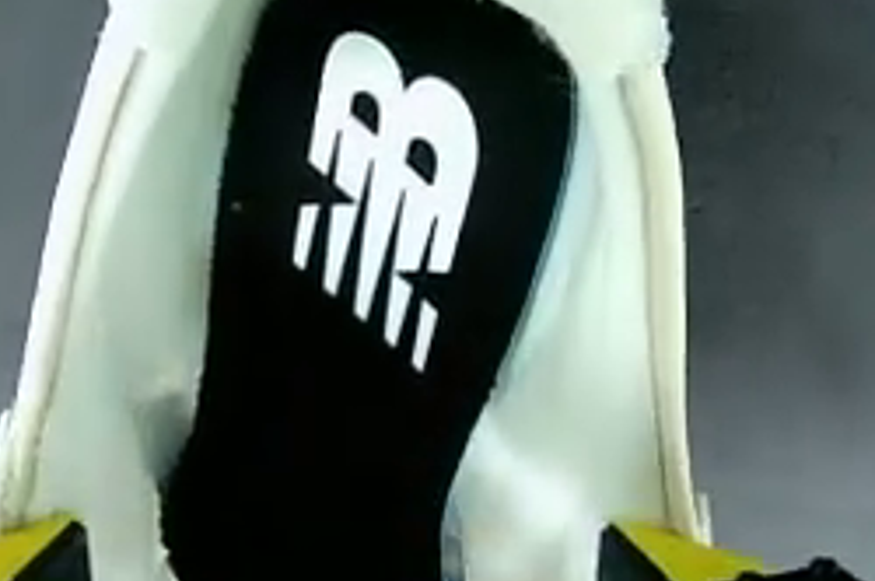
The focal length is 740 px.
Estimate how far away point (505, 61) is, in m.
0.115
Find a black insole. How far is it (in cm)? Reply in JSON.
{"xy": [400, 145], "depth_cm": 12.4}
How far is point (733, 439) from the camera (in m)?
0.183
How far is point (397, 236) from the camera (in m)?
0.130
